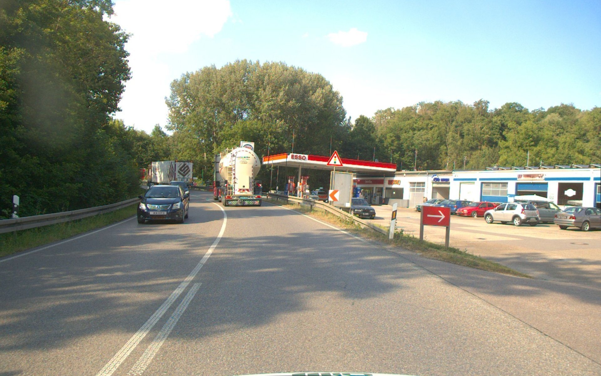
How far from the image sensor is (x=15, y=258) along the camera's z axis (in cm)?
1077

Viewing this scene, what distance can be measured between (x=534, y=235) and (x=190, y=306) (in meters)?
24.5

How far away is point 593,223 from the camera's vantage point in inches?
1264

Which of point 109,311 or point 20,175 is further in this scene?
point 20,175

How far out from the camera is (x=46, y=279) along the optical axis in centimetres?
819

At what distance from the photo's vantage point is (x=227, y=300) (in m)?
6.81

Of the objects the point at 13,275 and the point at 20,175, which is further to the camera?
the point at 20,175

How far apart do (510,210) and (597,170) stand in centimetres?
1049

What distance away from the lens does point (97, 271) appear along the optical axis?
9105mm

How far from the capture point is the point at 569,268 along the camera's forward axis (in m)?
15.2

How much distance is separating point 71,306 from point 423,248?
8.87m

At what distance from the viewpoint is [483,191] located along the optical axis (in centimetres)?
5240

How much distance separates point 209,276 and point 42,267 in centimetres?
341

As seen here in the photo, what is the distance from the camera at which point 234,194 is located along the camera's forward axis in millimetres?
32654

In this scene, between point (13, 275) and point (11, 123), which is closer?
point (13, 275)

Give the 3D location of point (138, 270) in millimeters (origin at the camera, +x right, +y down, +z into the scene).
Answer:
(-3028, 1469, 9155)

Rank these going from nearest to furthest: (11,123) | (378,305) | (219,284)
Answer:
(378,305)
(219,284)
(11,123)

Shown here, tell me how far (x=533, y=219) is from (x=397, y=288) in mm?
30777

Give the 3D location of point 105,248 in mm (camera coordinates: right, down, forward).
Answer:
(-4852, 1469, 12291)

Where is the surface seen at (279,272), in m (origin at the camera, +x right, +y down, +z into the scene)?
(-0.47, 1.47, 8.96)

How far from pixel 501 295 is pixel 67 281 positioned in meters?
6.79

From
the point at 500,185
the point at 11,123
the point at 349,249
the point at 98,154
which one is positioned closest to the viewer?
the point at 349,249

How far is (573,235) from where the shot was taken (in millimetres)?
27352
